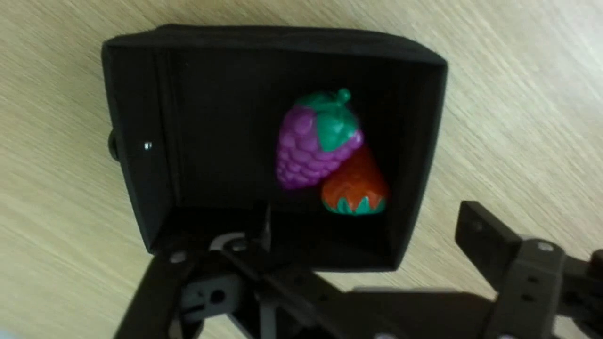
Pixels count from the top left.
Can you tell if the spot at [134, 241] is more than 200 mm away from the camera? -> Yes.
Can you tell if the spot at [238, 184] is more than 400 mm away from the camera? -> No.
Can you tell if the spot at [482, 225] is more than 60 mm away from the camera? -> Yes.
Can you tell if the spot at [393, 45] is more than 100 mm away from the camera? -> Yes.
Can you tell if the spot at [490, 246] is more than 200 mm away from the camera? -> No.
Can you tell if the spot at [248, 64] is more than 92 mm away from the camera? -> Yes.
